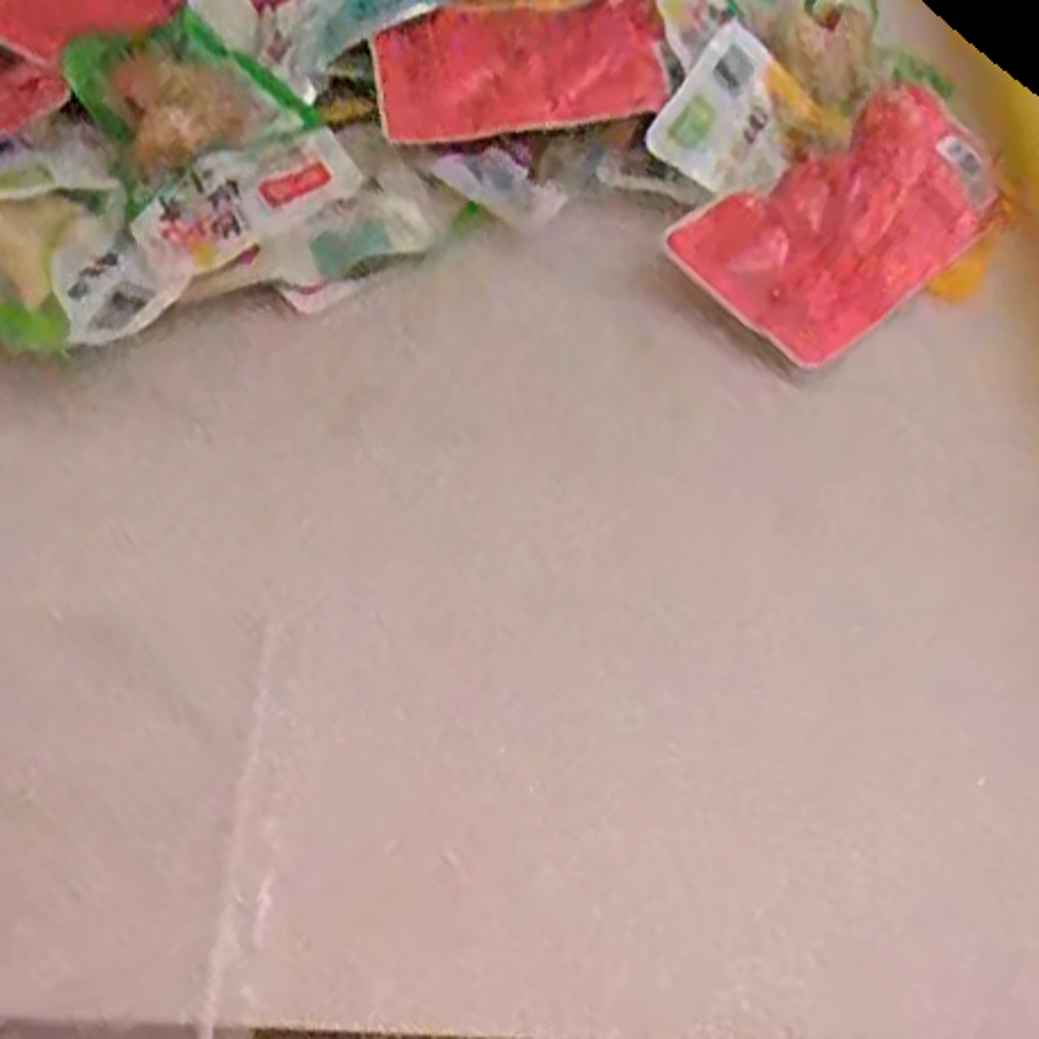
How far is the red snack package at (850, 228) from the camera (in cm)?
50.6
